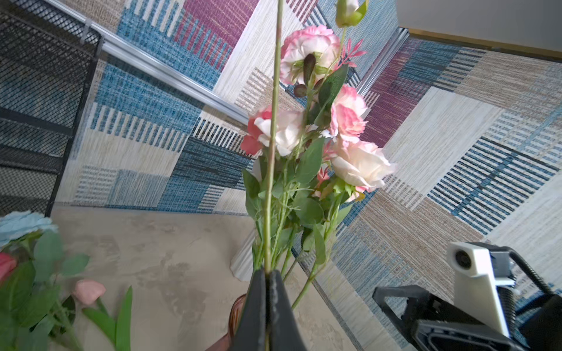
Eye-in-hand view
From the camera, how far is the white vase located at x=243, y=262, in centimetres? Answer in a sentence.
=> Measured from the camera, the white vase located at x=243, y=262 is 57.8 cm away.
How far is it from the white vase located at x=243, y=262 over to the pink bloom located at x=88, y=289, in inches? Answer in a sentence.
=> In the real scene, the white vase located at x=243, y=262 and the pink bloom located at x=88, y=289 are separated by 13.3 in, point to point.
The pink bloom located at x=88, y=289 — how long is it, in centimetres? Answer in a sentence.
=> A ruler laid along the pink bloom located at x=88, y=289 would read about 4.4 cm.
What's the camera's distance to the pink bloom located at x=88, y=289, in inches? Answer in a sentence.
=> The z-distance from the camera to the pink bloom located at x=88, y=289 is 13.6 in.
